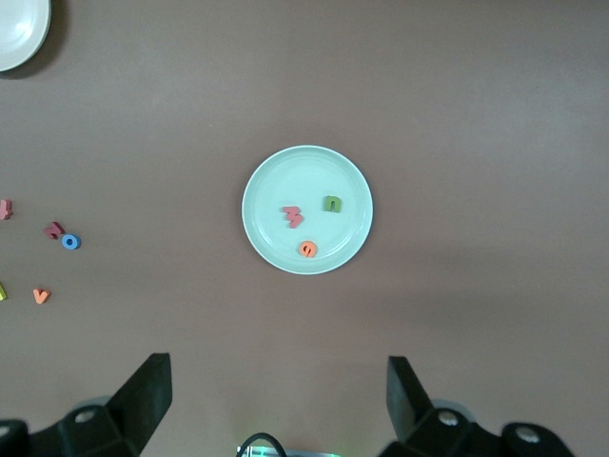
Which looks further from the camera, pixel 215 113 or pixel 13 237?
pixel 13 237

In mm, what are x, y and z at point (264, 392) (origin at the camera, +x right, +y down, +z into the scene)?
(-77, 291, 655)

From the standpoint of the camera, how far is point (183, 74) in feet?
1.775

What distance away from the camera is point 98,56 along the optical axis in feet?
1.762

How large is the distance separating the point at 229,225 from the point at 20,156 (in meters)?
0.342

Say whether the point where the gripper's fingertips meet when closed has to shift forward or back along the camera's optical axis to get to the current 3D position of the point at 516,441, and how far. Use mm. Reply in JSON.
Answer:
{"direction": "back", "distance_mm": 70}

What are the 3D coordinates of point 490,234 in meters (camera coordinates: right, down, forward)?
(0.295, 0.007, 0.588)

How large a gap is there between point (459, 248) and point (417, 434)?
0.540 meters

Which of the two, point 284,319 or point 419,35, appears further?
point 284,319

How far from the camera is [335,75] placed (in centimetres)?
53.9

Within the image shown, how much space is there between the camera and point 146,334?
0.634m

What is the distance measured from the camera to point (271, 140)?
0.560 metres

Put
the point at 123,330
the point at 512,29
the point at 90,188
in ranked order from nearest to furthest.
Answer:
the point at 512,29 → the point at 90,188 → the point at 123,330

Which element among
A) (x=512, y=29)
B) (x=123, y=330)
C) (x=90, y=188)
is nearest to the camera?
(x=512, y=29)

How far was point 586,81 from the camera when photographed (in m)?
0.537

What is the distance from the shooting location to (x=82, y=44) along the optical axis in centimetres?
53.4

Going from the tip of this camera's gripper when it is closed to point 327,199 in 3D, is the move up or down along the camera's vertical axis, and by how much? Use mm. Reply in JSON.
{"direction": "up", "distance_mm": 107}

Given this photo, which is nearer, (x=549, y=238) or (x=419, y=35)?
(x=419, y=35)

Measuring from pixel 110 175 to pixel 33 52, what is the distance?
193 mm

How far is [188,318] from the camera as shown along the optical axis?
62.7cm

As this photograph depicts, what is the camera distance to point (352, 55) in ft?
1.749

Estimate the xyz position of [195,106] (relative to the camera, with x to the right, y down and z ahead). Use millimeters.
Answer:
(-167, -186, 551)

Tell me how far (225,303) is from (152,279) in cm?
12.6

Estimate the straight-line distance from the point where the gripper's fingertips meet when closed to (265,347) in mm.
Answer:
497

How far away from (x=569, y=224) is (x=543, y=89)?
21.4 centimetres

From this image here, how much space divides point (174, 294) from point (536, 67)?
0.663 metres

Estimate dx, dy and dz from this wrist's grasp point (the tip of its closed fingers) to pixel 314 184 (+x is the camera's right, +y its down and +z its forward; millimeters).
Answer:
(23, -130, 406)
